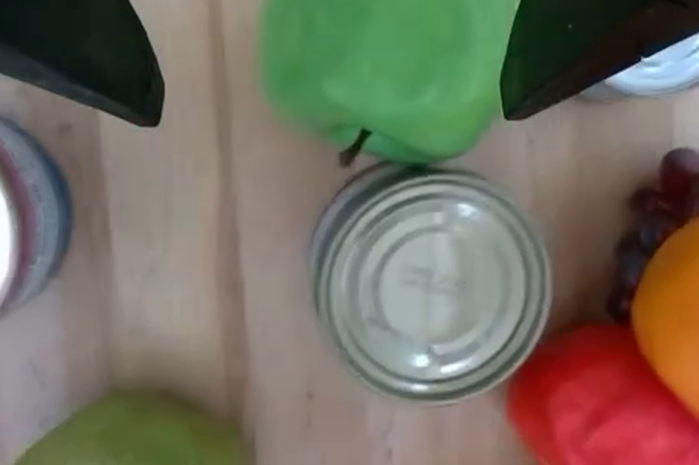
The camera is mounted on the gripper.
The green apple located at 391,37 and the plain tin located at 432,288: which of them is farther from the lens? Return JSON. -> {"answer": "plain tin"}
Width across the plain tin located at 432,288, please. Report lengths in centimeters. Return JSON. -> {"answer_cm": 8.0}
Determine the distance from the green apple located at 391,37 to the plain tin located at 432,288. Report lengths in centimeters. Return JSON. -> {"answer_cm": 8.0}
